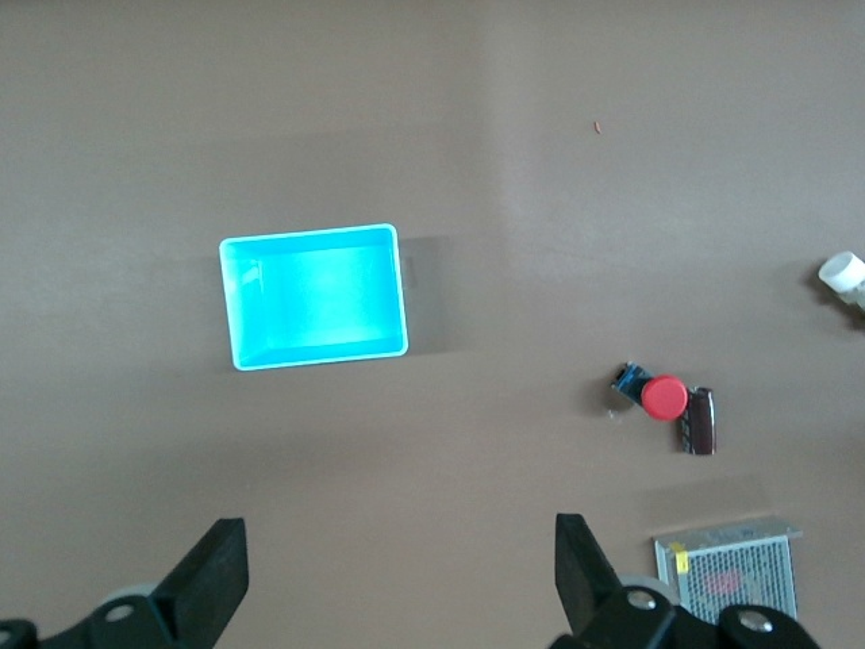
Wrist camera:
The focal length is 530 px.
how far ahead along the gripper direction is the red button at pixel (665, 392)
Report lengths in cm.
Looks like 27.2 centimetres.
quick check: the red button at pixel (665, 392) left or right of the tool tip
Right, I think.
